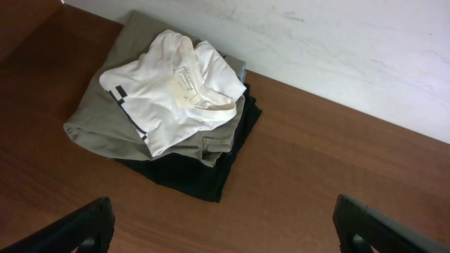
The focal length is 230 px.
the white T-shirt located at (169, 92) L/R of the jaws ... left
the khaki garment located at (92, 122) distance (gripper tips) ... 36.1 centimeters
the black garment located at (190, 176) horizontal side vs hand ... left
end effector to the white T-shirt located at (169, 92) axial ... 31.9 centimeters
the black garment located at (190, 176) axial distance ahead of gripper ... 25.2 centimeters
